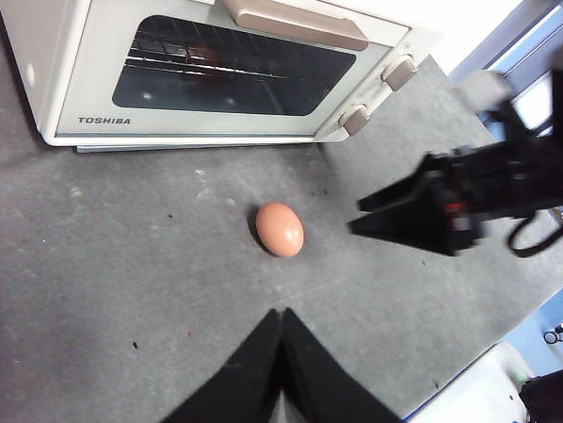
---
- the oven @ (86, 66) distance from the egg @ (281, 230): 21.8 centimeters.
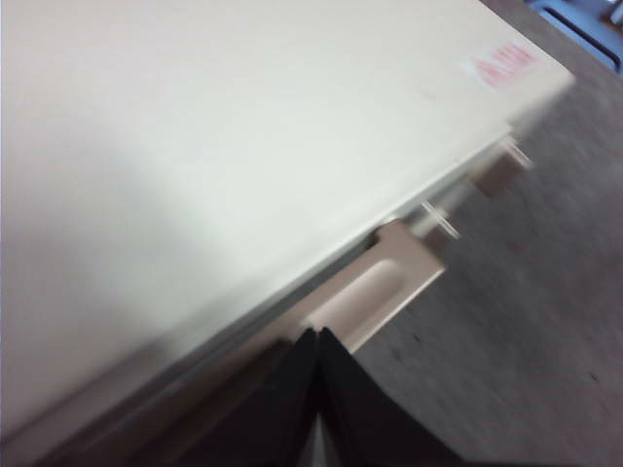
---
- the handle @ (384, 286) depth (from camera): 14.2 centimeters.
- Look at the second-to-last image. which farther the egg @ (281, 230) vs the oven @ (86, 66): The egg.
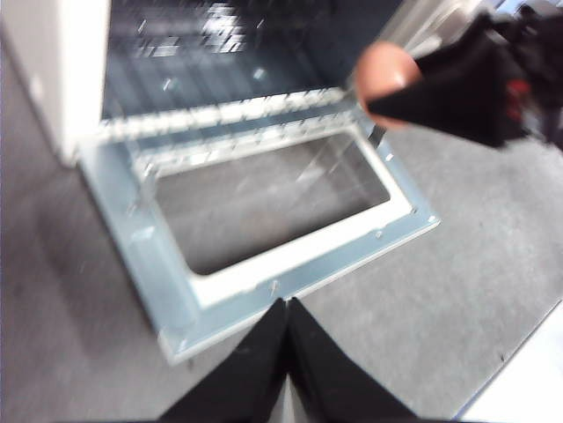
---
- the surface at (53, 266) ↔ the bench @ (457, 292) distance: 38.2 centimeters.
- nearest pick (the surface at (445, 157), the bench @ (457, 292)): The bench @ (457, 292).
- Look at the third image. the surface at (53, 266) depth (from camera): 27.6 centimeters.
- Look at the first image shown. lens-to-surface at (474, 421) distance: 46.1 centimeters.
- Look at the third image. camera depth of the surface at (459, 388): 37.6 centimeters.
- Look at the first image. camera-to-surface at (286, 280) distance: 42.7 centimeters.
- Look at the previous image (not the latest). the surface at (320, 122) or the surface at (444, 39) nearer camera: The surface at (320, 122).
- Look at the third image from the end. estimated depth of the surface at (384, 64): 45.2 centimeters.
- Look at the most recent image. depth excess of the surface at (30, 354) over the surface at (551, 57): 3.5 centimeters.
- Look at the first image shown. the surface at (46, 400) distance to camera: 26.8 centimeters.
